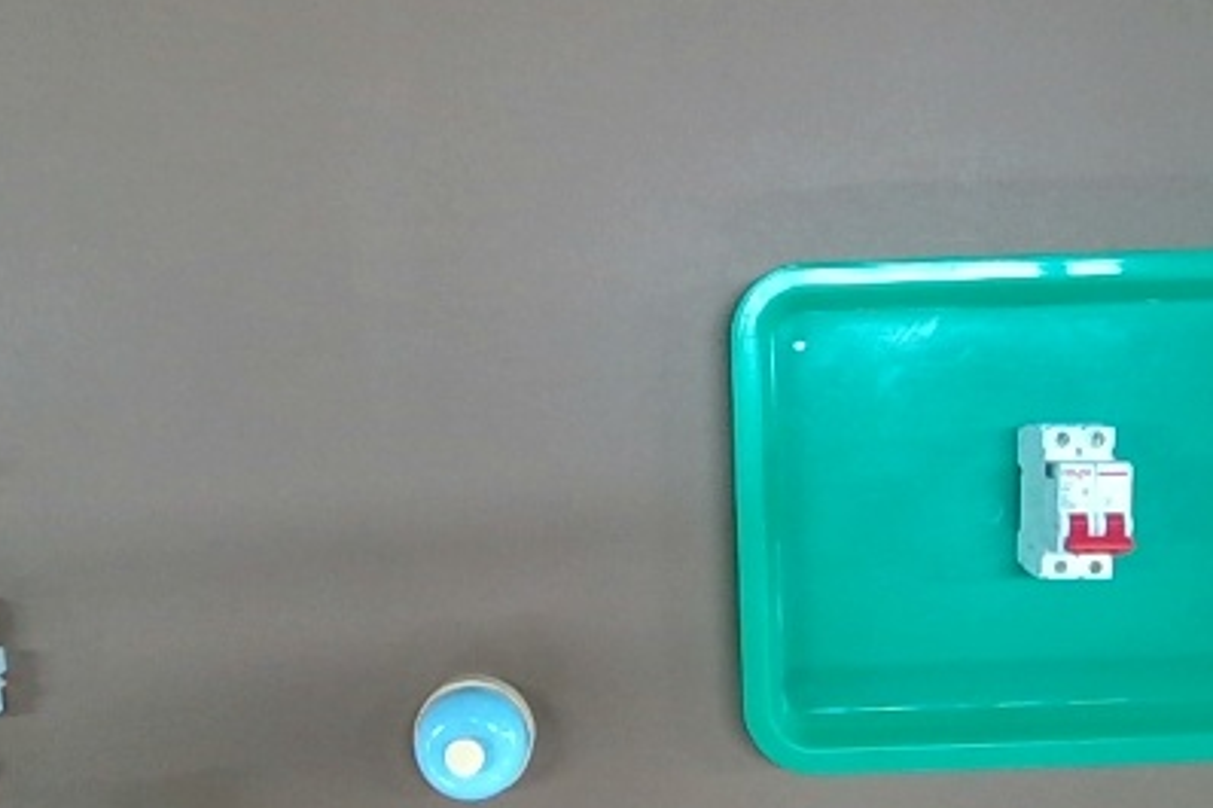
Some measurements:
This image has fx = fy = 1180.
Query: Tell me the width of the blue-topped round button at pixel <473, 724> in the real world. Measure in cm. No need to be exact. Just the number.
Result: 6
